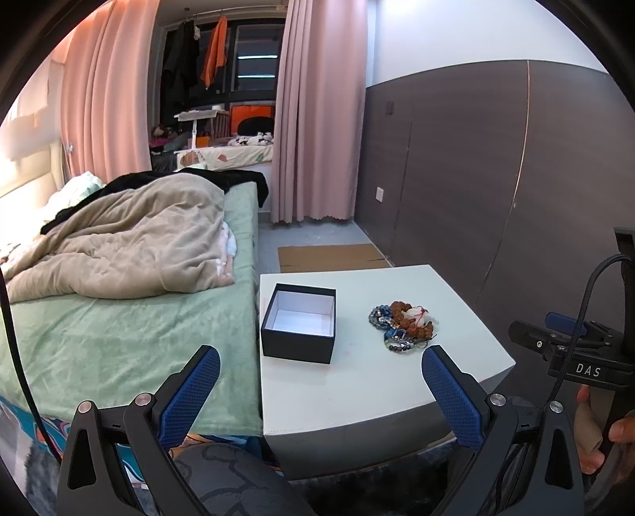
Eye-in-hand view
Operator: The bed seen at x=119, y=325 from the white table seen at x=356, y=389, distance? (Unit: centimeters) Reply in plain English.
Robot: It comes to 45.5 cm.
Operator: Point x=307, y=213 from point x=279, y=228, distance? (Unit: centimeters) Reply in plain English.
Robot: It comes to 25.9 cm.
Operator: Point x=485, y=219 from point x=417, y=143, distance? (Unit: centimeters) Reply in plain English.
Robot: It comes to 60.7 cm.
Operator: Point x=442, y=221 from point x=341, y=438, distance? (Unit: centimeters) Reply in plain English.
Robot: It comes to 100.8 cm.
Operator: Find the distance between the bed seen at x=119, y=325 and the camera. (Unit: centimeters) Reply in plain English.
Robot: Approximately 35.6 cm.
